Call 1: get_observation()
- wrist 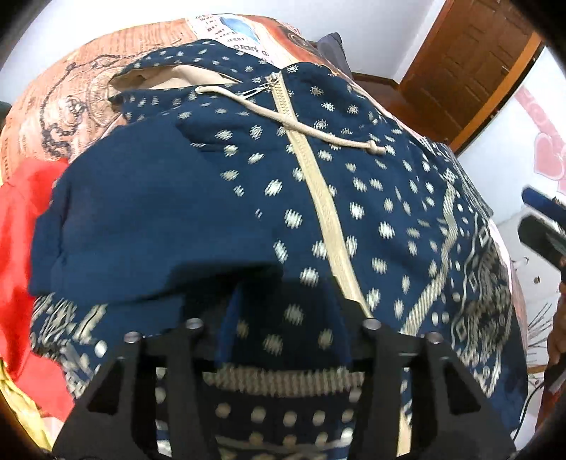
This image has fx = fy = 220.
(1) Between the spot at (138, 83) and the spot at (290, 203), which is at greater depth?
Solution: the spot at (138, 83)
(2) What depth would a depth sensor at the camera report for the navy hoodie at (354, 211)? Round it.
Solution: 0.15 metres
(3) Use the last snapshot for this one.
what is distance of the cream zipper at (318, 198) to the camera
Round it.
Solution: 0.14 metres
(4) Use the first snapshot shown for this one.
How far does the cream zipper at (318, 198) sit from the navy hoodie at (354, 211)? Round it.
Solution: 0.03 metres
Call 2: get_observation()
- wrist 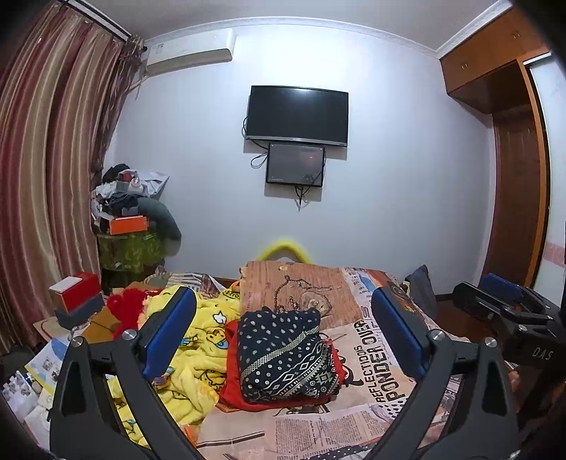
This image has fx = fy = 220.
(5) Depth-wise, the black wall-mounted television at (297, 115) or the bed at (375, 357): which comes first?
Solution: the bed
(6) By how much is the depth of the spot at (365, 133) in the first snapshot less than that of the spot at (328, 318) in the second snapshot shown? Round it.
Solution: 0.49 metres
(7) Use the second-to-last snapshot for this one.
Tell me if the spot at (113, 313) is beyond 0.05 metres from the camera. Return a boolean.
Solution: true
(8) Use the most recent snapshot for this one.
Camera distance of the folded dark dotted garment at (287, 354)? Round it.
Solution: 0.39 metres
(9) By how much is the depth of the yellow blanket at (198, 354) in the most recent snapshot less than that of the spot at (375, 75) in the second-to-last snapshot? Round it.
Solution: 1.02 metres
